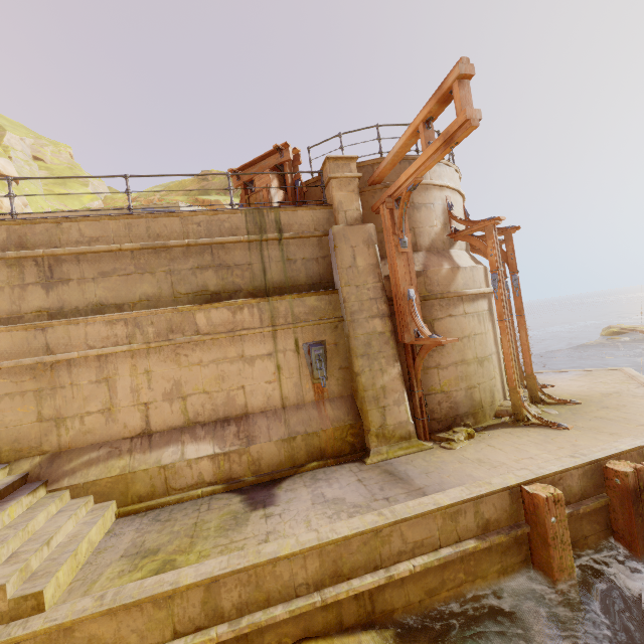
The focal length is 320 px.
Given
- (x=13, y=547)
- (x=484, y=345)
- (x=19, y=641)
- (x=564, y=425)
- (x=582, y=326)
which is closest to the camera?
(x=19, y=641)

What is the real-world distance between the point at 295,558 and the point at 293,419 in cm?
292

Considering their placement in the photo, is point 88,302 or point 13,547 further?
point 88,302

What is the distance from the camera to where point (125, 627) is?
388 centimetres

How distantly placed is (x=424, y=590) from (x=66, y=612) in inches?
184

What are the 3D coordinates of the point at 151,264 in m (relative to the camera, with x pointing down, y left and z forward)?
(-1.25, 3.68, 6.94)

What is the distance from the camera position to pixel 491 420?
324 inches

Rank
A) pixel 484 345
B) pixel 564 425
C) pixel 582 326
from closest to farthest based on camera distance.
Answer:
pixel 564 425, pixel 484 345, pixel 582 326

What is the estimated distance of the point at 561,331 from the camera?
47.0m

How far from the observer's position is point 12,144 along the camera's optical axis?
22.0 meters

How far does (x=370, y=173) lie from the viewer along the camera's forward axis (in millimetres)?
8320

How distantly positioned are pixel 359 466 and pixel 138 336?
17.4 ft

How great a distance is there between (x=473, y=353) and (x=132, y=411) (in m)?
7.91

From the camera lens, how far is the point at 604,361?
78.0 feet

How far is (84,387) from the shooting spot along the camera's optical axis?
6.36 m

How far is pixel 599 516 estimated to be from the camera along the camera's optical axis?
562cm

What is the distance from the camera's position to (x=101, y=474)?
19.8 ft

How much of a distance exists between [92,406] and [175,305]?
2522mm

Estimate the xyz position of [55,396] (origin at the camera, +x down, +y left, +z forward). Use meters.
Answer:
(1.45, 5.16, 6.24)

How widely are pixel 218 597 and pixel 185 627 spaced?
0.49 meters

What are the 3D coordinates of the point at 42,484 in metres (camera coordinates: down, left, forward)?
(2.88, 4.96, 5.71)

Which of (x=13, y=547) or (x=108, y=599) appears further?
(x=13, y=547)
